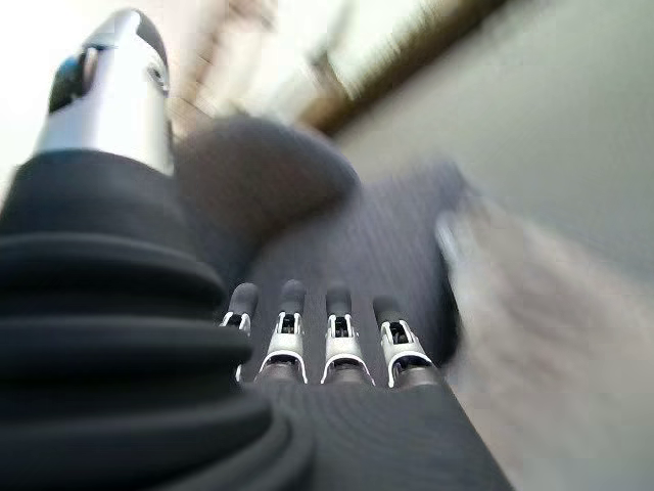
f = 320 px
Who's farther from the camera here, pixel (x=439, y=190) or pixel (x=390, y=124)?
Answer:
pixel (x=390, y=124)
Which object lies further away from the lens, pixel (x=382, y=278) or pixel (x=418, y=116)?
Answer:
pixel (x=418, y=116)
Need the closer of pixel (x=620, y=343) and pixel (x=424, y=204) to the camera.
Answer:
pixel (x=620, y=343)
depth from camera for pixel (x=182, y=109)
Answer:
211.7 cm
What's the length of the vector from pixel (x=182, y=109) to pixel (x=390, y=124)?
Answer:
149.5 cm
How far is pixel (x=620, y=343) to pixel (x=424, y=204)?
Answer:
25.0 cm
